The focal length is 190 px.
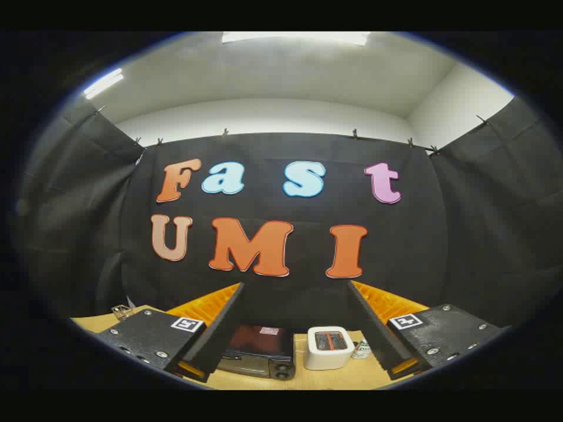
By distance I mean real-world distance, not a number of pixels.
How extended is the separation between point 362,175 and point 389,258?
463 millimetres

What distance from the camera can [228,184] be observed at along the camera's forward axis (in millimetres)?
881

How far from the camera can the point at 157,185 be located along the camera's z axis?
0.94 metres

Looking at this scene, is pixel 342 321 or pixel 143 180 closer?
pixel 342 321

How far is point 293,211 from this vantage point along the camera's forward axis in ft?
2.69

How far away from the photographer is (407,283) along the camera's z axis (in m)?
0.69

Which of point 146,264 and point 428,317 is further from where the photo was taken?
point 146,264

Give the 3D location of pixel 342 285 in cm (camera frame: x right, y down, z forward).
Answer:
(24.9, 35.4, 70.8)

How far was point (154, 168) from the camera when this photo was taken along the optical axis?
38.59 inches

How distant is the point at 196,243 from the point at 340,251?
643 mm

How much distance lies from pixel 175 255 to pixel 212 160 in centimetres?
58.7

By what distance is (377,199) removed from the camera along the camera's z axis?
2.650 feet

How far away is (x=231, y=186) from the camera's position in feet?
2.88

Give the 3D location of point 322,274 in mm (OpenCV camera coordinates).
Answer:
(165, 296, 727)

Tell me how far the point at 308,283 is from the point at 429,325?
72.4cm

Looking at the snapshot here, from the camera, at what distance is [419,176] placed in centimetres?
83.3
